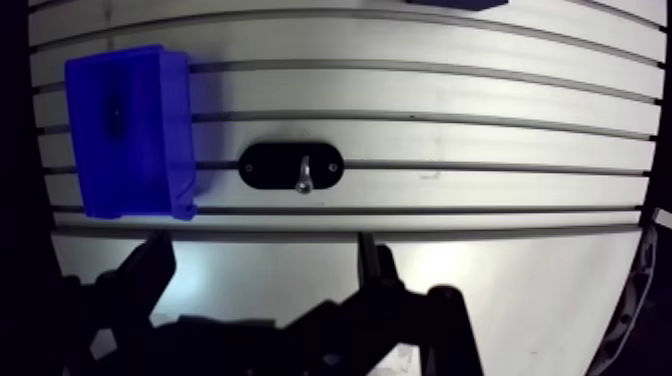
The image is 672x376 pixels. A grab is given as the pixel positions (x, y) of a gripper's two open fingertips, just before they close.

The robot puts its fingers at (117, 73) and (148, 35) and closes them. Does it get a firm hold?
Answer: No

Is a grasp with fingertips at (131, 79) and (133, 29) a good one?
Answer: Yes

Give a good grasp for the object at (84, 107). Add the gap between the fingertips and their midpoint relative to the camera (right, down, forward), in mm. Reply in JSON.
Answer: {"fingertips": [[158, 112], [194, 116]], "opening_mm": 36, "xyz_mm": [-138, -74, 314]}

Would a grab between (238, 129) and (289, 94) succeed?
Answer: No

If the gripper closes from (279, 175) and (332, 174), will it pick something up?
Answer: Yes

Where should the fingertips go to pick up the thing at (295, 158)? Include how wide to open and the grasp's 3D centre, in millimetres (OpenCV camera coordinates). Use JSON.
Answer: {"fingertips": [[307, 204], [308, 139]], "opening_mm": 64, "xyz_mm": [-23, -24, 362]}

